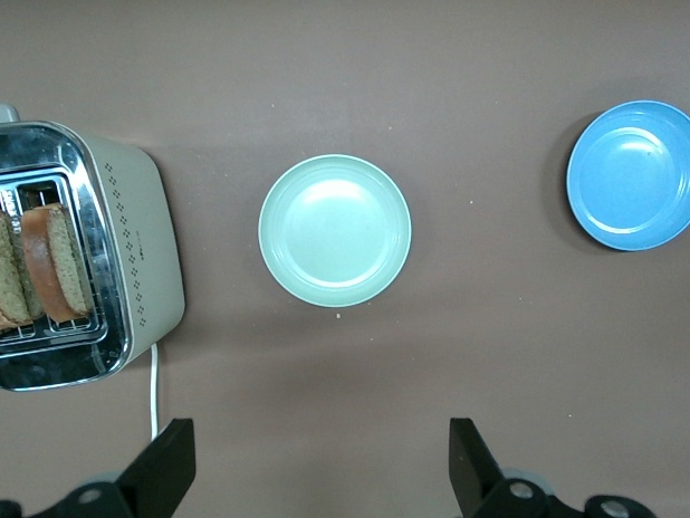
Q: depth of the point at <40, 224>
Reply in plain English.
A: About 36.0 cm from the camera.
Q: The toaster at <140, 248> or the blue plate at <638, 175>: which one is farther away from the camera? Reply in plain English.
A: the blue plate
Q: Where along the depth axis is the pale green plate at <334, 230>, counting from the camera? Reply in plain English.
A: 58.2 cm from the camera.
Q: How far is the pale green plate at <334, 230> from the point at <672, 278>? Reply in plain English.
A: It comes to 49.2 cm.
